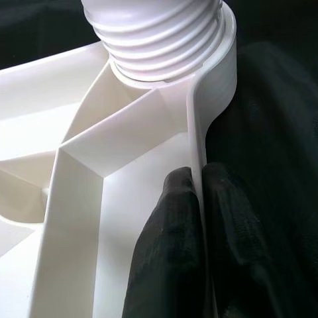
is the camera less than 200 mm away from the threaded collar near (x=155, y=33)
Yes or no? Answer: Yes.
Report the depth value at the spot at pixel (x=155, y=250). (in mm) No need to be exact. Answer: The depth is 59 mm.
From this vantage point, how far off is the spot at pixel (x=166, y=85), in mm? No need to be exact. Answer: About 112 mm.
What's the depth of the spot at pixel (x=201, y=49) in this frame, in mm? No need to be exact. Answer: 103 mm.
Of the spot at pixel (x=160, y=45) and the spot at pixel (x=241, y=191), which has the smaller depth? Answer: It's the spot at pixel (x=241, y=191).
